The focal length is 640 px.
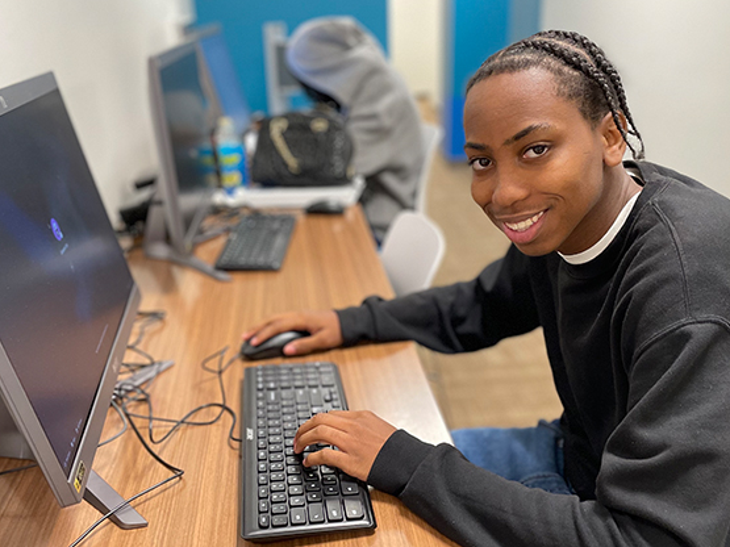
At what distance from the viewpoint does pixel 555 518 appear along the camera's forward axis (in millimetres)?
692

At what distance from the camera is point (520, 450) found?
45.6 inches

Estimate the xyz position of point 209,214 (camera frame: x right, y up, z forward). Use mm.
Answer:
(-470, 178, 1986)

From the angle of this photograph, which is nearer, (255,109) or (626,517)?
(626,517)

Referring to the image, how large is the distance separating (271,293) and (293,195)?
26.6 inches

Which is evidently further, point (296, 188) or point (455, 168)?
point (455, 168)

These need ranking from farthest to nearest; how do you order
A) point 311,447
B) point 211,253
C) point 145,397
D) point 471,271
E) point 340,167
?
point 471,271 → point 340,167 → point 211,253 → point 145,397 → point 311,447

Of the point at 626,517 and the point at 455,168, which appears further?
the point at 455,168

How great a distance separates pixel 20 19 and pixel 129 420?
2.81 feet

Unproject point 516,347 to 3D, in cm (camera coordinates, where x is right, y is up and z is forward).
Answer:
(64, -31, 267)

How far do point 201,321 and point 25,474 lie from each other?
19.0 inches

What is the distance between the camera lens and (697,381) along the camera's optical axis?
24.9 inches

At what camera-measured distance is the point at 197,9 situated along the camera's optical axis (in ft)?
12.2

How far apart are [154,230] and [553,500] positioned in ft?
4.09

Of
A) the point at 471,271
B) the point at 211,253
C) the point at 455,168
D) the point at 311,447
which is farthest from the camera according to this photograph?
the point at 455,168

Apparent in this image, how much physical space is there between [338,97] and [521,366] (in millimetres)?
1272

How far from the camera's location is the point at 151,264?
1.61 meters

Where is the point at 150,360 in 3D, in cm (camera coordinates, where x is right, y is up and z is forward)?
(-38, -15, 116)

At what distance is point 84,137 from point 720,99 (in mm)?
1862

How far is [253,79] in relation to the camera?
3.88 m

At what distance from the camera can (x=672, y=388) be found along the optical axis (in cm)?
64

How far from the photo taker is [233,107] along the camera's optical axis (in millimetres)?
2958

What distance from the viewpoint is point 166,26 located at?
2907 mm
